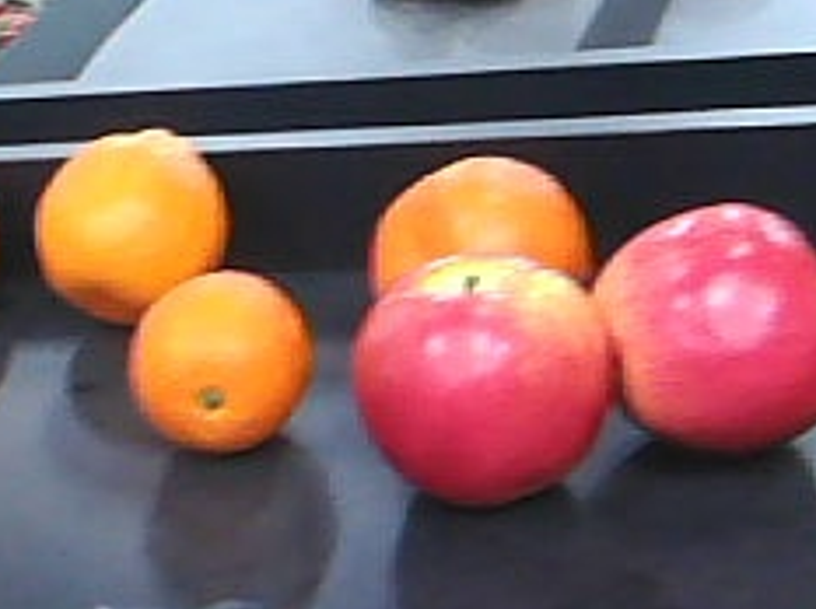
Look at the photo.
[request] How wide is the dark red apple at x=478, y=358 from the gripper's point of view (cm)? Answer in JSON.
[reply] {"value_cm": 9.3}
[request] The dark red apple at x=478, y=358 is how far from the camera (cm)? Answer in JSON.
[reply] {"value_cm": 62.0}
